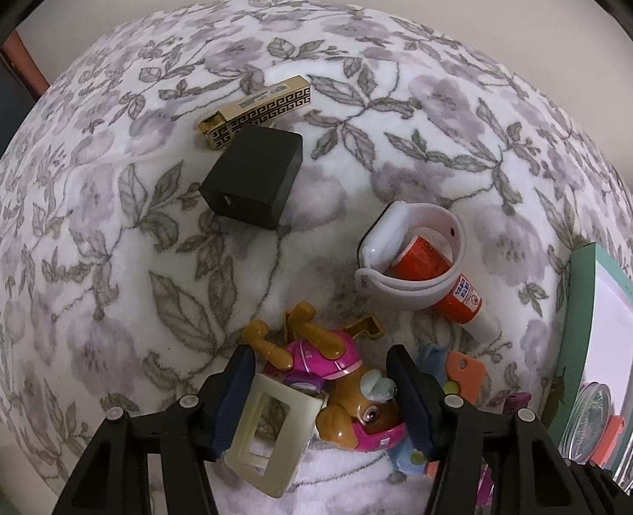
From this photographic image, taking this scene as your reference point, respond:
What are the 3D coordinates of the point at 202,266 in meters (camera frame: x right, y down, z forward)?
(-0.065, 0.004, 0.142)

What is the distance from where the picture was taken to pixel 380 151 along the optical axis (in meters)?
0.165

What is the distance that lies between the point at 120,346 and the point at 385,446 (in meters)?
0.160

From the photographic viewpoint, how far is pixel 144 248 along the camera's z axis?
144 millimetres

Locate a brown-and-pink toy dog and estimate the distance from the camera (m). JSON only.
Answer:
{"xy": [341, 387], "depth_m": 0.096}

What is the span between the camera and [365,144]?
0.546 feet

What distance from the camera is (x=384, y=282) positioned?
0.110 metres

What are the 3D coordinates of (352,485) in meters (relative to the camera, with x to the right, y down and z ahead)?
(0.021, 0.130, 0.110)

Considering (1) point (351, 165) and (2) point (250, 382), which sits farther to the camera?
(1) point (351, 165)

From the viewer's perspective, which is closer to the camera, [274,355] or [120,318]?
[274,355]

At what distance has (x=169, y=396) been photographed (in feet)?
0.397

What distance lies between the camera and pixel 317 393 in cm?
9.7

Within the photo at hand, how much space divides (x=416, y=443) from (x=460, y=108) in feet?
0.803

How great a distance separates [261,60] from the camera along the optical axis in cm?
19.4

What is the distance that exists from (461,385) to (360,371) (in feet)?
0.192

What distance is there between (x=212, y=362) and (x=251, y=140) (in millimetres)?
124

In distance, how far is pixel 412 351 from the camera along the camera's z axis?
5.22 inches
